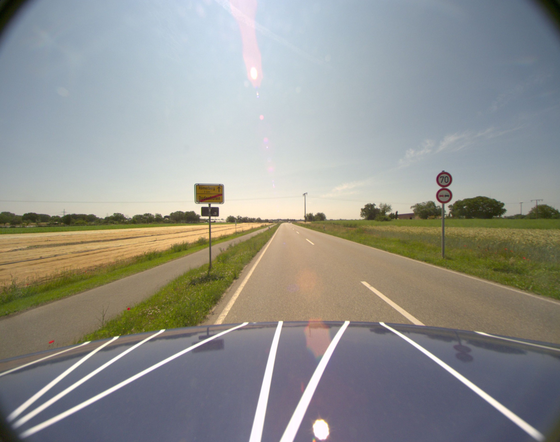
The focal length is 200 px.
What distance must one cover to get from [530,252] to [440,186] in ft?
11.6

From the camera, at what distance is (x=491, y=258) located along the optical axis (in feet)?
24.6

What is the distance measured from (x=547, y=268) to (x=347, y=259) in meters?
5.51

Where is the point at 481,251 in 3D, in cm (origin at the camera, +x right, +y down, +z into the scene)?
(842, 117, 827)

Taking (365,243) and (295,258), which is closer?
(295,258)

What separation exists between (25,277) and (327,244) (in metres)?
16.0

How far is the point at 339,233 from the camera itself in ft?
70.6

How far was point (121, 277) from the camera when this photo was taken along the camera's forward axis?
7.61m

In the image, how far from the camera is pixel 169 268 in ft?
30.0

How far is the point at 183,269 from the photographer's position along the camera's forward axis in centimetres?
885

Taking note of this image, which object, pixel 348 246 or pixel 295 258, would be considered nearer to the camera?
pixel 295 258

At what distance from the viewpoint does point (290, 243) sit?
46.1ft

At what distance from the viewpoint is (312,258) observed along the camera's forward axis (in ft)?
28.0

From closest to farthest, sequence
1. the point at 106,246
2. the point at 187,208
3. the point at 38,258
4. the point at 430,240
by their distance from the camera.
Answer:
the point at 187,208 < the point at 430,240 < the point at 38,258 < the point at 106,246

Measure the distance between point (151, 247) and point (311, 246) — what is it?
17636 millimetres

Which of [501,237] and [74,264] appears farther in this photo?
[74,264]

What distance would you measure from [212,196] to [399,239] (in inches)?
472

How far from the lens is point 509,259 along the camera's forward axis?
281 inches

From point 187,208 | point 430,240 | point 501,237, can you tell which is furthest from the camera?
point 430,240

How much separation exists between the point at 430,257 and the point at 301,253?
5419mm

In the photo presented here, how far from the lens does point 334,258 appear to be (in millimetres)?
8555

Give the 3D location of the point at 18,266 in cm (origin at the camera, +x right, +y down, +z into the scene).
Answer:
(-1625, 271, 1218)

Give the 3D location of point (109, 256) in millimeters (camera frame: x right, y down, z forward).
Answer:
(-13827, 2649, 15852)
